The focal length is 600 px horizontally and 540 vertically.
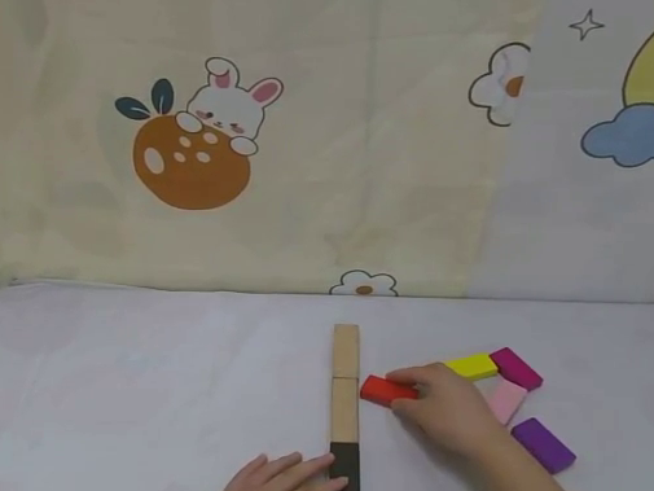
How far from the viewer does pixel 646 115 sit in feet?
2.032

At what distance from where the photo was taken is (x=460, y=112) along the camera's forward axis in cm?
61.7

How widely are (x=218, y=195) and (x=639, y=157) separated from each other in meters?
0.446

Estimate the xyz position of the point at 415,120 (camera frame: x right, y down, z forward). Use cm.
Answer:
(8.8, -13.7, 62.4)

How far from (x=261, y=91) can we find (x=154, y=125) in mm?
127

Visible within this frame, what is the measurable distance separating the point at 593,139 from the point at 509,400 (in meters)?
0.313

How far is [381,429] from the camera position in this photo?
2.042 feet

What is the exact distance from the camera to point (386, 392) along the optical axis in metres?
0.656

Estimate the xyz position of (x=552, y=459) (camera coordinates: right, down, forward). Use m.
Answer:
(0.222, 0.235, 0.589)

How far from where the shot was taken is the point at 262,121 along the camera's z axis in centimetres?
61.4

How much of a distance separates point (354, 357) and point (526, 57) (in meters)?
0.387

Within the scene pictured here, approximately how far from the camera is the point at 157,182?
681 mm

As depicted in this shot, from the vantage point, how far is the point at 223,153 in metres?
0.635

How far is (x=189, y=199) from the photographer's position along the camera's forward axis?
2.275 ft

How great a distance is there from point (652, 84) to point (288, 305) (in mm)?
473

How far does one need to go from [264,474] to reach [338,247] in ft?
1.037

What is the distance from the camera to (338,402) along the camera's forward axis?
25.68 inches

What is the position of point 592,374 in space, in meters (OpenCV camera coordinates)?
(0.301, 0.164, 0.690)
